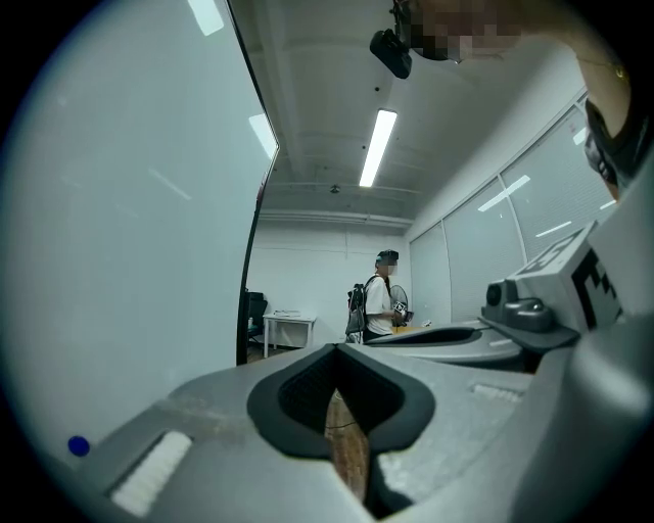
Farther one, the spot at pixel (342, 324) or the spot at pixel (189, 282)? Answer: spot at pixel (342, 324)
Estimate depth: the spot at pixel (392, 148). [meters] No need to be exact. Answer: 2.1
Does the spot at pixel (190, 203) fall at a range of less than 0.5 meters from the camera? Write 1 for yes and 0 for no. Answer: 1
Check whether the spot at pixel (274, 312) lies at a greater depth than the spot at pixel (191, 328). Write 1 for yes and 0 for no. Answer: 1
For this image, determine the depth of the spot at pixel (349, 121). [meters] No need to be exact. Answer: 1.8
